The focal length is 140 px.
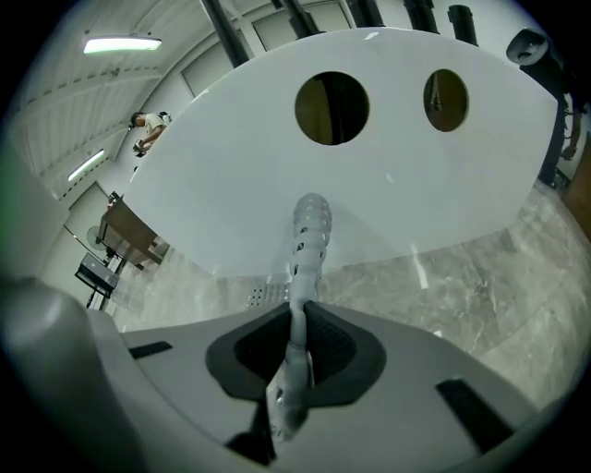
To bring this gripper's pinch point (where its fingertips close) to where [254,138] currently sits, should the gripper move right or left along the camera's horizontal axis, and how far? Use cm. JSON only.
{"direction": "left", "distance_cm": 6.0}

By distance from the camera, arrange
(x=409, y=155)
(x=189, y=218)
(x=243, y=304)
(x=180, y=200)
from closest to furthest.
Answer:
(x=409, y=155) < (x=180, y=200) < (x=189, y=218) < (x=243, y=304)

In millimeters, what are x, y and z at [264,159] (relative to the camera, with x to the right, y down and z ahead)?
(-55, -125, 212)

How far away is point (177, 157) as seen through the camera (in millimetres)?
203

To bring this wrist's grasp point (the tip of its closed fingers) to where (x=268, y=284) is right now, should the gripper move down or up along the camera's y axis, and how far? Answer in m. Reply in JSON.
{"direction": "down", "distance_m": 0.144}

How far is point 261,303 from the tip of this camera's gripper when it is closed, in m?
0.45

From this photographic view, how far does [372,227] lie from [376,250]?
0.11m

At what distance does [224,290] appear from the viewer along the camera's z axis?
59.1 centimetres

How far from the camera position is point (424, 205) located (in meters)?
0.24

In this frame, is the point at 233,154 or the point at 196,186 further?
the point at 196,186

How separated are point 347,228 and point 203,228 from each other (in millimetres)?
397

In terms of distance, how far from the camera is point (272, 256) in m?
0.44

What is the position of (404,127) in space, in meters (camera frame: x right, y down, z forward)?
(0.161, -0.159, 0.147)

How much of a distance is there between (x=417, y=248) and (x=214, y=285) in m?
0.88

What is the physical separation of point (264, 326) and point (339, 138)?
238mm

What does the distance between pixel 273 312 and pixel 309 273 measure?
0.136ft

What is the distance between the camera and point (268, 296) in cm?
49.2

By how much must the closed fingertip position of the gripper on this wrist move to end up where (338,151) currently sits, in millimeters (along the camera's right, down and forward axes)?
(70, -182, 87)

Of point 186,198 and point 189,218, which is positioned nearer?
point 186,198

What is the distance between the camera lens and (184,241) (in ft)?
1.41

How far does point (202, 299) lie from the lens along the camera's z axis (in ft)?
1.96

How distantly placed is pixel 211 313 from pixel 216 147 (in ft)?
2.16

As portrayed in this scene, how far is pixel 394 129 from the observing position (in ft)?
0.50

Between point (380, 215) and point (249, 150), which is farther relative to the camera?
point (380, 215)

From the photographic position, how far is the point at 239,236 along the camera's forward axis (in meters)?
0.38

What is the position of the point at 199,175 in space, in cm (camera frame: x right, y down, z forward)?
(-19.7, -11.8, 23.6)

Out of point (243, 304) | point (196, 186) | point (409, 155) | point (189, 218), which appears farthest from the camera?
point (243, 304)
